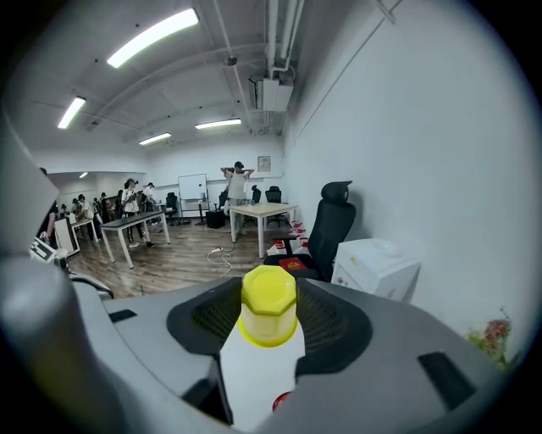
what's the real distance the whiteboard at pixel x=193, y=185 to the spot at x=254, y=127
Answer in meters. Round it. 3.0 m.
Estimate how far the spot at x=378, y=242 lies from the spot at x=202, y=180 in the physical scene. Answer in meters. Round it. 5.1 m.
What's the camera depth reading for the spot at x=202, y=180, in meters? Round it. 4.4 m.
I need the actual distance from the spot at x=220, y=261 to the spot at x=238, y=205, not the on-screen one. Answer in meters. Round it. 1.3 m.
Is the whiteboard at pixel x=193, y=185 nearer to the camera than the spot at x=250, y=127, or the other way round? The spot at x=250, y=127.
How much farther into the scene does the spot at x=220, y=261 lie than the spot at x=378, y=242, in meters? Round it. 1.4 m.
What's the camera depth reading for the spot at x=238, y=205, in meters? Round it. 2.7 m.
